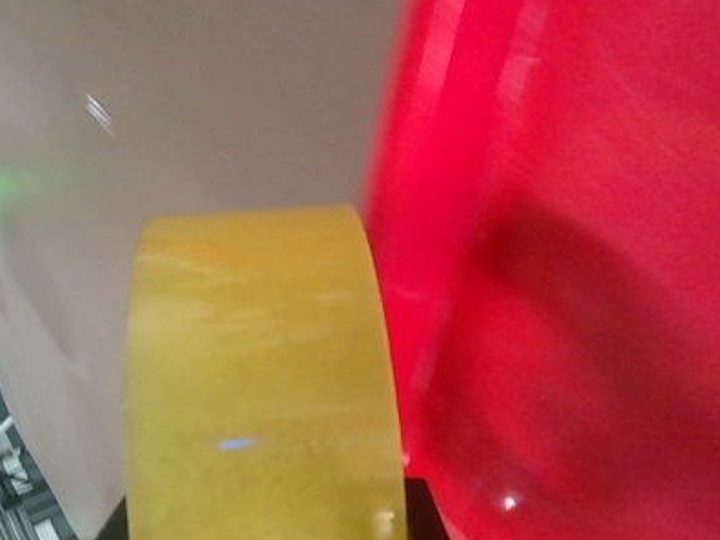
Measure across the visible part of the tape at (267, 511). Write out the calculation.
Physical size ≈ 4.7 cm
Edge pixels: (128, 455), (397, 437)
Size in the image = √((397 − 128)² + (455 − 437)²) = 270 px
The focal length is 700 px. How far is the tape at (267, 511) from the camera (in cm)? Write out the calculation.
Depth = focal length × physical size / size in the image = 700 × 4.7 / 270 = 12.2 cm
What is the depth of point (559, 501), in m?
0.23
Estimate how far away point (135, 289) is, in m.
0.14
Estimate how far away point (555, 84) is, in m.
0.20
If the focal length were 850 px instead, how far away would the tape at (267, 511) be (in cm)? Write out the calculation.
Depth = focal length × physical size / size in the image = 850 × 4.7 / 270 = 14.8 cm
